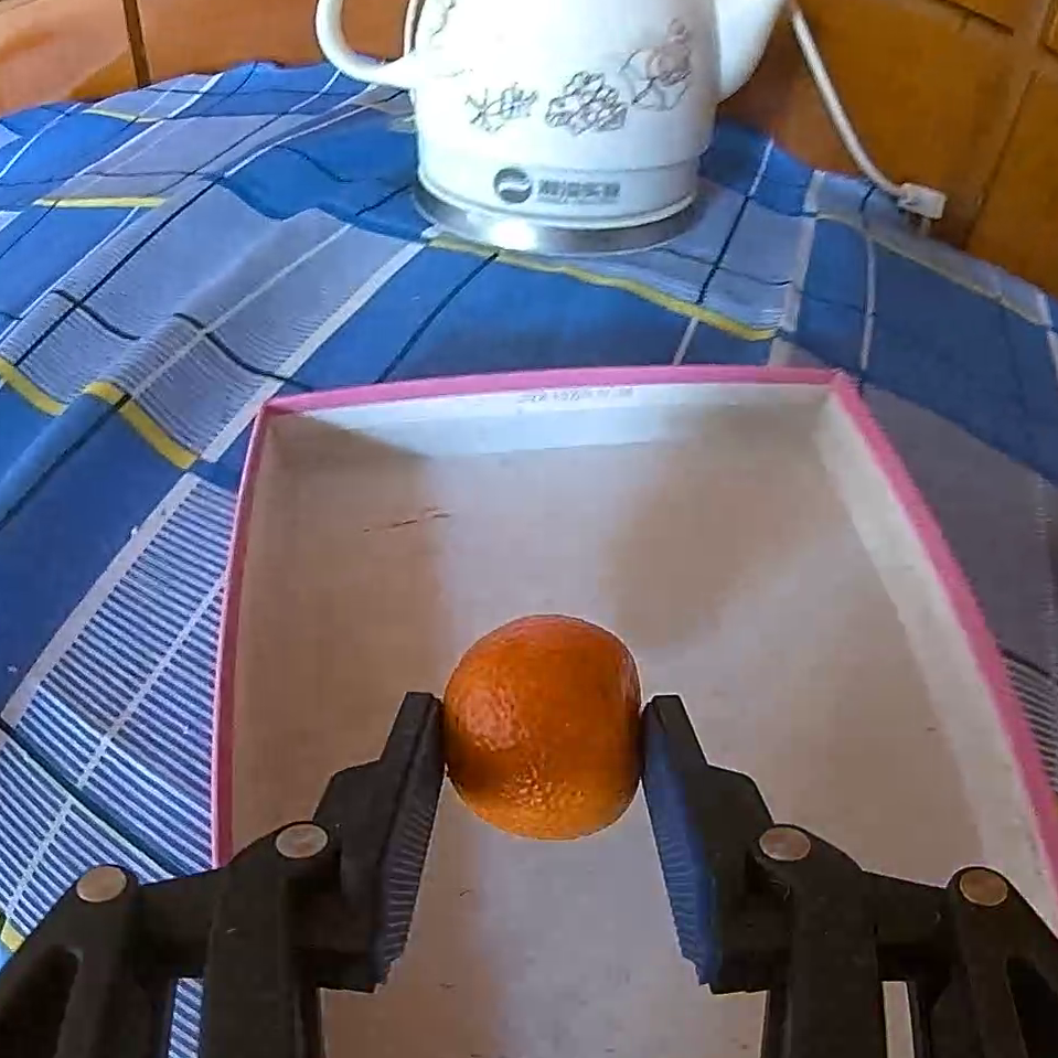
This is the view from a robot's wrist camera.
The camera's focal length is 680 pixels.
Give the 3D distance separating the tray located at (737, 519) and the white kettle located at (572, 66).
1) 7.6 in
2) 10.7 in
1
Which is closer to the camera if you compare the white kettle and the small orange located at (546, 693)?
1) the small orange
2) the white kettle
1
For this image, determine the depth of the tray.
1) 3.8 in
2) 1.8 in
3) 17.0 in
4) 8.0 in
4
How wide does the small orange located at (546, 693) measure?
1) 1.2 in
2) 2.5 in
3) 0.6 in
1
